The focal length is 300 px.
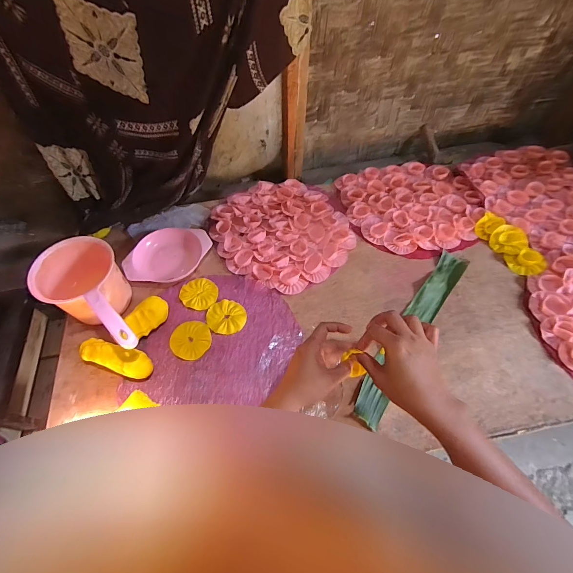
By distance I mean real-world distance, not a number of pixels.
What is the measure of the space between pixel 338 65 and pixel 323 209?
0.353 metres

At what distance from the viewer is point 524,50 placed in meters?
0.821

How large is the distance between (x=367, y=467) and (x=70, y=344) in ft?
2.275

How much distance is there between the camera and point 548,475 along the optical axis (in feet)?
4.261

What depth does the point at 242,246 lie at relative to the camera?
692 mm

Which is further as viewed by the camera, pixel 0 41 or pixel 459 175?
pixel 459 175

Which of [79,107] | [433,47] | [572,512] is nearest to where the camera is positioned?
[79,107]

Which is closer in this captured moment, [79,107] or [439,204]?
[79,107]

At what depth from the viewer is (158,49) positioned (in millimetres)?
528

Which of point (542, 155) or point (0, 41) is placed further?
point (542, 155)

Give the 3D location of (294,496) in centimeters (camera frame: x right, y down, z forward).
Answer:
(1.8, 48.7, 69.6)

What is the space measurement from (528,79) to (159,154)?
3.411 ft

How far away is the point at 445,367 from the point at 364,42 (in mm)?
747

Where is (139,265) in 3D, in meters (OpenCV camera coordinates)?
(-0.325, -0.046, 0.654)

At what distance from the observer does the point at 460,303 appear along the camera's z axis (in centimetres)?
63.6

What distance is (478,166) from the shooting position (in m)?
0.831

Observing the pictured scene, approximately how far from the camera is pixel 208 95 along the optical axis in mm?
580

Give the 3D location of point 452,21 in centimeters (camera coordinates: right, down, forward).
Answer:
(37.9, -60.9, 72.0)

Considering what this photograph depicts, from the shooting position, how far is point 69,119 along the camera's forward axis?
1.896ft

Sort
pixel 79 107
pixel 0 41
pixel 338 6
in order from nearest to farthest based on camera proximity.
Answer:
pixel 0 41, pixel 79 107, pixel 338 6

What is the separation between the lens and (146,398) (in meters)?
0.505

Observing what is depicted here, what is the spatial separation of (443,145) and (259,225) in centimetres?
69.6

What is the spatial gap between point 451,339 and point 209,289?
1.615 feet
